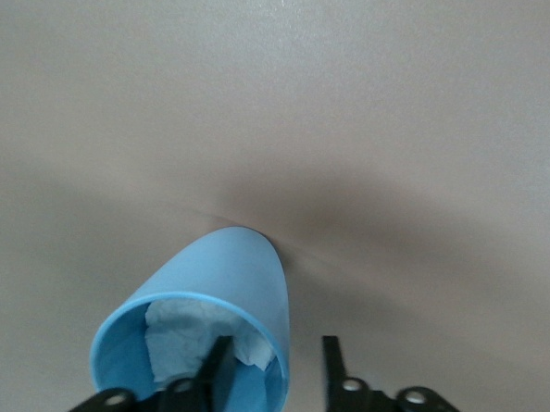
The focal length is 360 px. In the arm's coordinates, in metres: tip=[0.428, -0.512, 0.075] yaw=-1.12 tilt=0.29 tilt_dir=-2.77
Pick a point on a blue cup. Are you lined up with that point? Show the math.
Blue cup: at (229, 269)
Spot straight below the gripper: (276, 356)
Error right in the picture ≈ -0.019 m
Error up in the picture ≈ 0.040 m
Picture right, in the arm's axes = (cos(yaw), sin(yaw)) = (cos(-1.12), sin(-1.12)) = (0.436, -0.900)
Picture up, in the arm's axes = (-sin(yaw), cos(yaw)) = (0.900, 0.436)
Move = error right × picture right + error up × picture up = -0.019 × (0.436, -0.900) + 0.040 × (0.900, 0.436) = (0.028, 0.035) m
New position = tip + move = (0.428, -0.512) + (0.028, 0.035) = (0.456, -0.477) m
Distance to move = √(0.028² + 0.035²) = 0.045 m
Lined up (within 0.02 m)? 0.045 ≥ 0.02, so no
